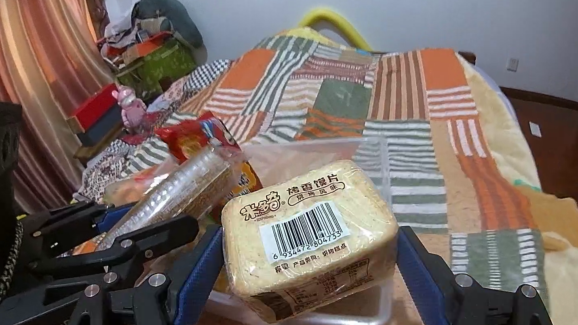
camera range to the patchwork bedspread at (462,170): 27.0 cm
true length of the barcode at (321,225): 3.4 cm
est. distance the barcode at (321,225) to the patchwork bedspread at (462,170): 25.3 cm
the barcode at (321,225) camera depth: 10.0 cm
